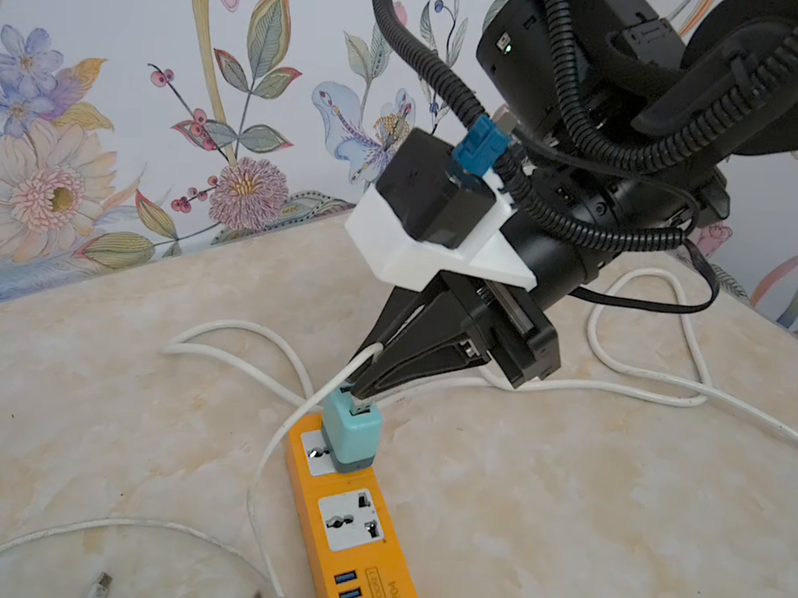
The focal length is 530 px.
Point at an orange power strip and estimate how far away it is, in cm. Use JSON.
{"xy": [362, 578], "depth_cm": 29.2}
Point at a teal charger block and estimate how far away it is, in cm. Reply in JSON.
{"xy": [352, 425], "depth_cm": 31.6}
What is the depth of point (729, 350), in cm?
51.3
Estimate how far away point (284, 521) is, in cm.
35.0
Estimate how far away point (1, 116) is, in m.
0.418
